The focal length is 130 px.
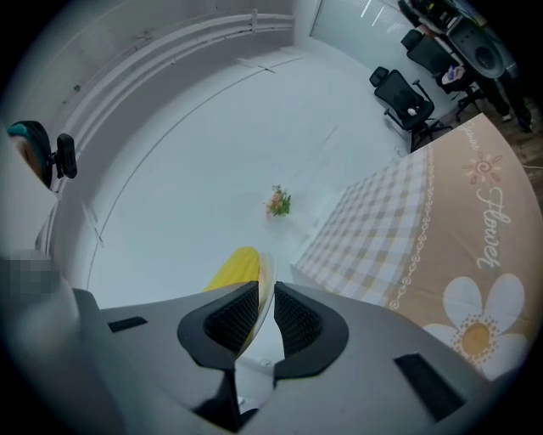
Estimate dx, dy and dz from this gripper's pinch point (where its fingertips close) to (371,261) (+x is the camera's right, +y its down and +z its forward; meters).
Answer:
(0.272, 0.065, 0.168)

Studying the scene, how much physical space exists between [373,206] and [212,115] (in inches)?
46.90

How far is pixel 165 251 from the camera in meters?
0.671

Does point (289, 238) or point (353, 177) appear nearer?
point (289, 238)

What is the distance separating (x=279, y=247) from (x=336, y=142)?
0.924 metres

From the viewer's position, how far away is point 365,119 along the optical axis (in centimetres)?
99.4

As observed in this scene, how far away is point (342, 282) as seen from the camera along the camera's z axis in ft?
1.028

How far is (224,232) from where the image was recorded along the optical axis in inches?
28.54

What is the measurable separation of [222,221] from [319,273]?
57.9cm

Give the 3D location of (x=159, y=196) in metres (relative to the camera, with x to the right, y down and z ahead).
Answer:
(-0.751, -0.133, 0.698)

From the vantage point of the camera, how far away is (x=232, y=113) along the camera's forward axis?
0.814 meters

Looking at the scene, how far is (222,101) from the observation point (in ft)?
2.699

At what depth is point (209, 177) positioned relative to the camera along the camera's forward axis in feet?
2.451

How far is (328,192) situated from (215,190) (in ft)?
2.399

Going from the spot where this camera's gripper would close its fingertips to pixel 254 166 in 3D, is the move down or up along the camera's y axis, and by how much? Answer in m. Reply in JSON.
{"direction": "up", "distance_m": 0.373}

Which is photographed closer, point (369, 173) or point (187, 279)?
point (187, 279)

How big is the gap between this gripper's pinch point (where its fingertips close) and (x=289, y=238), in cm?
67.0

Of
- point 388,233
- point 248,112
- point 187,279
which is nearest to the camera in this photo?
point 388,233

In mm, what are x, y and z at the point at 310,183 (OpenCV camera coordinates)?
(266, -218, 802)

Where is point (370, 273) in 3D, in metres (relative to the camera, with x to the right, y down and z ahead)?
(0.247, 0.140, 0.253)

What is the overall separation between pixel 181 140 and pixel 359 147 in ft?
4.759

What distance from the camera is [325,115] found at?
90.8cm

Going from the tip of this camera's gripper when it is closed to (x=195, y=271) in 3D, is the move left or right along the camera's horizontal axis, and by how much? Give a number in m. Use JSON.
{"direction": "left", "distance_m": 0.451}

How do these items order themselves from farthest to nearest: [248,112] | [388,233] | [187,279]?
[248,112] > [187,279] > [388,233]

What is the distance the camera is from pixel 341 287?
0.992 ft

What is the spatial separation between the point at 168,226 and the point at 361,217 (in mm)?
1036

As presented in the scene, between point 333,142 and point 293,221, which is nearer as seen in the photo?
point 293,221
